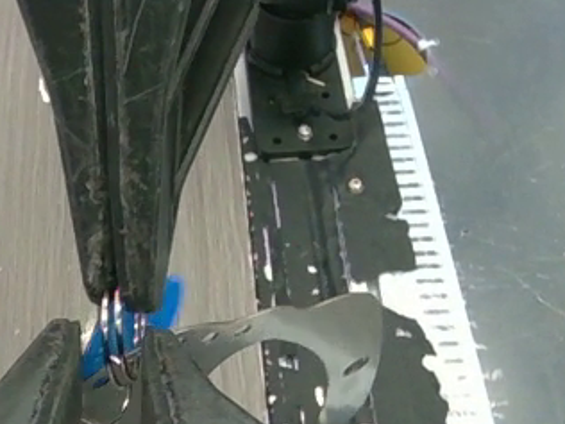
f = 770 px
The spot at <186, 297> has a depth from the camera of 51 cm.
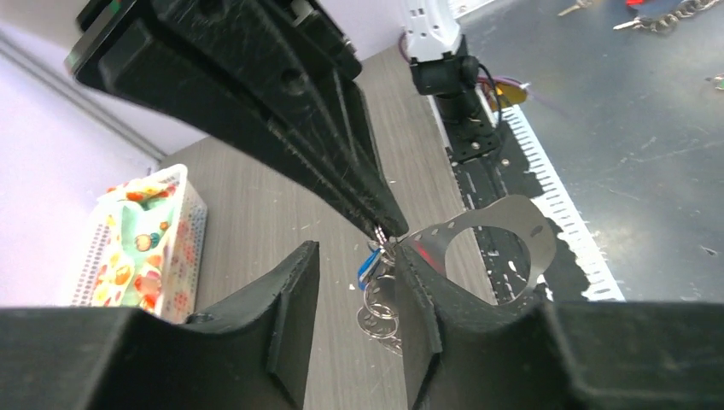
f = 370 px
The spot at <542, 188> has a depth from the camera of 50 cm.
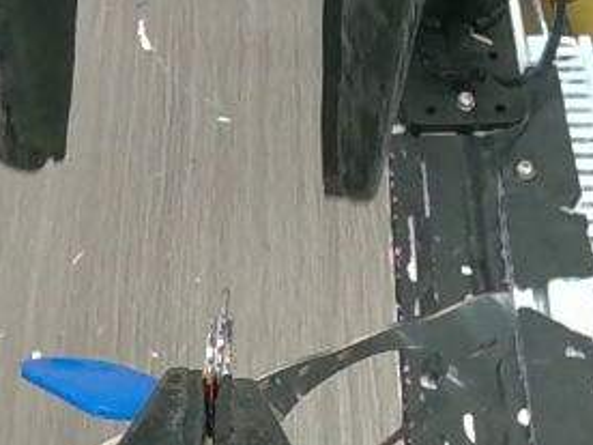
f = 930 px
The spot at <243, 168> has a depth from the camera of 55 cm.
